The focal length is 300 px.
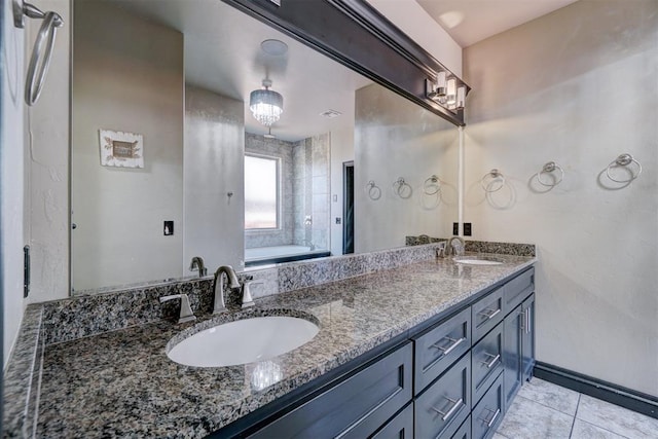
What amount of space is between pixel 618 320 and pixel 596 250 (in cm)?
44

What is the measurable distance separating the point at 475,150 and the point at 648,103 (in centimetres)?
101

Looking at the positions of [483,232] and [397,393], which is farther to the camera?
[483,232]

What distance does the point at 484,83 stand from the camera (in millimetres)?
2492

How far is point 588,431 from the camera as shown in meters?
1.66

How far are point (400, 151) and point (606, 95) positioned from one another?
1.33 m

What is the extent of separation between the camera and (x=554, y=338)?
2.16 metres

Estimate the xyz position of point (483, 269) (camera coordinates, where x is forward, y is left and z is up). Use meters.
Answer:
(1.76, -0.90, -0.29)

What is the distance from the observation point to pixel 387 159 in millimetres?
1994

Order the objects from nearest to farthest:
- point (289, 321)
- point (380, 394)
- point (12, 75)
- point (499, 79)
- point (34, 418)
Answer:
point (34, 418), point (12, 75), point (380, 394), point (289, 321), point (499, 79)

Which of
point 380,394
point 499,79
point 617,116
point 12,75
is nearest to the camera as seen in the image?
point 12,75

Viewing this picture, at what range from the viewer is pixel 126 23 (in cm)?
89

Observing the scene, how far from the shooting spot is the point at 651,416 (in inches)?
69.3

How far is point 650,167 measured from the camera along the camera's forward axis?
1786mm

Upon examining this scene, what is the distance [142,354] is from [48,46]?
0.70 m

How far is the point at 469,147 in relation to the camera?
259cm

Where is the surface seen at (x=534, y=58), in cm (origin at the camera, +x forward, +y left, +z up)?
(225, -152, 120)

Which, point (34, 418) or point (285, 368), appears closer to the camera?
point (34, 418)

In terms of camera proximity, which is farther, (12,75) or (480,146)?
(480,146)

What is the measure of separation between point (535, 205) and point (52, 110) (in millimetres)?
2659

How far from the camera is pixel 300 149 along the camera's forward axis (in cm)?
143

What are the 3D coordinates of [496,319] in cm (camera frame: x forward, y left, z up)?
(157, -87, -52)

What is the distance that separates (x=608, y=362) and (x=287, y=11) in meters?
2.72
